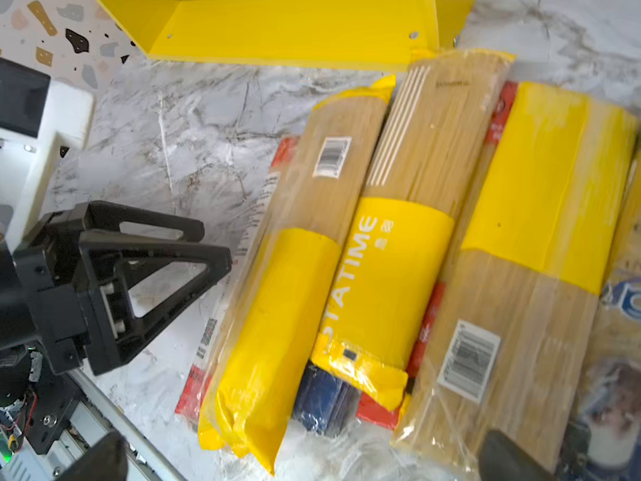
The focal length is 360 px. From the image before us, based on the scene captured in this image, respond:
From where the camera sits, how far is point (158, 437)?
0.333m

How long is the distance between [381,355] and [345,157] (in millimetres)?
142

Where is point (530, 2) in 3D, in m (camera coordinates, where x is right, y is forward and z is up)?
(0.203, 0.362, 0.216)

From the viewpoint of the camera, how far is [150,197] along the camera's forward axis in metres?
0.473

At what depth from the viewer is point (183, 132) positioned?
499 millimetres

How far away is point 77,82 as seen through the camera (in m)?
0.657

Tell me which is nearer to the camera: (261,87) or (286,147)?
(286,147)

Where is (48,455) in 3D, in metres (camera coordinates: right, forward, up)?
(-0.292, 0.373, -0.216)

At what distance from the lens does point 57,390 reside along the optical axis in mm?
387

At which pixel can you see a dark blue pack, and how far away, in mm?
(320, 399), 260 mm

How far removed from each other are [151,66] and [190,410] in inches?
21.36

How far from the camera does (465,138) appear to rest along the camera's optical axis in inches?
10.59

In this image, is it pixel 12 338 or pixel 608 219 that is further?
pixel 608 219

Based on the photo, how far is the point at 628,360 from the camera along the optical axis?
0.203 m

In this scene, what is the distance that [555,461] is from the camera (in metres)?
0.190

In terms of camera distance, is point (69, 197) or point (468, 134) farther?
point (69, 197)

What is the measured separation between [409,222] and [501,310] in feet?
0.257

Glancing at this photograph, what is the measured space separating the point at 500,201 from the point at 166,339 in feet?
1.095
